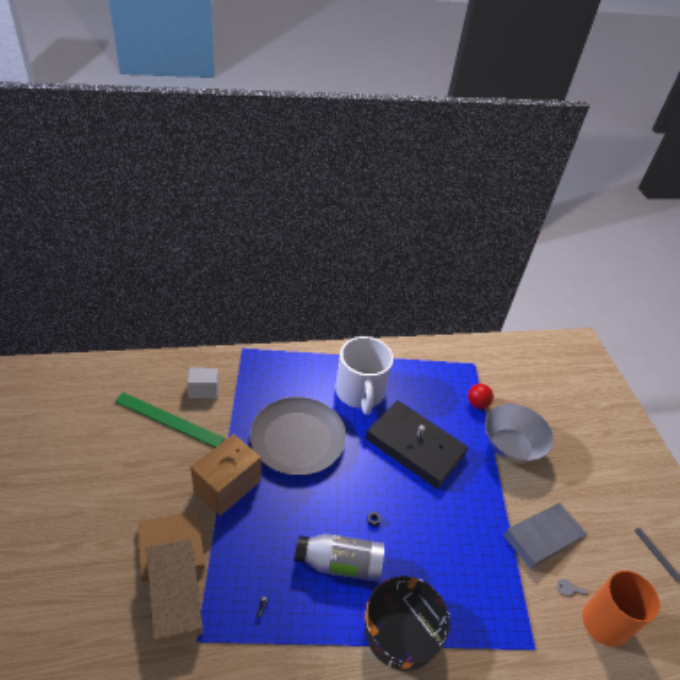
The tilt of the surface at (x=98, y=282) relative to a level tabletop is 90°.
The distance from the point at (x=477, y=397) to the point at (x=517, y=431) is 8 centimetres.
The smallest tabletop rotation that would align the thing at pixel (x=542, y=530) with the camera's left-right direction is 30°.
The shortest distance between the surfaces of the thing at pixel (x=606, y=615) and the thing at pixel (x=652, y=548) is 10 centimetres.
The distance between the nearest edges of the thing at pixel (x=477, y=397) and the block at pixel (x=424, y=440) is 8 centimetres.
